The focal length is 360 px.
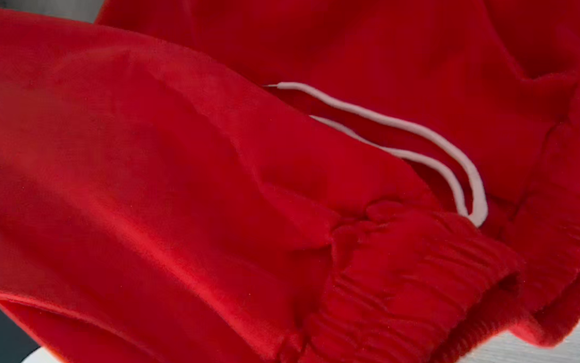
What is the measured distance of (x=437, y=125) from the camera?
189 millimetres

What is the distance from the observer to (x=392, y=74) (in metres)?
0.20

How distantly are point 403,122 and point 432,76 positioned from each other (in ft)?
0.09

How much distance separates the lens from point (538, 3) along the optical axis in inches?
6.10

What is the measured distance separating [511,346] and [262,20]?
265mm

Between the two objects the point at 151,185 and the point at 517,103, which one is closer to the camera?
the point at 517,103

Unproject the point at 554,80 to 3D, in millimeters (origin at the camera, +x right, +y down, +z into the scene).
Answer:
(116, -41, 150)

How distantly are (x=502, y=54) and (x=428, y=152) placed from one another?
2.13 inches

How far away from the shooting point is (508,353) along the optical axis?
8.55 inches

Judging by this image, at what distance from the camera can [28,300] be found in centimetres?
17.3

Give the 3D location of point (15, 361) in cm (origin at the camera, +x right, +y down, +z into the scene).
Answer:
(-50.8, 32.2, 71.8)

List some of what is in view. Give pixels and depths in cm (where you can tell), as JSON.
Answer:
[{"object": "white drawstring", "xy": [430, 134], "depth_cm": 18.9}, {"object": "elastic waistband", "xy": [404, 298]}]

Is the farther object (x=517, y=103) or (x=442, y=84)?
(x=442, y=84)

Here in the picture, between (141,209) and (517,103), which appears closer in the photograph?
(517,103)

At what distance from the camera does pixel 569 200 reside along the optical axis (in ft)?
0.46

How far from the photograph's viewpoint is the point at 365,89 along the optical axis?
0.22 meters

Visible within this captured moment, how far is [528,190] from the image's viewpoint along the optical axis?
15.7cm
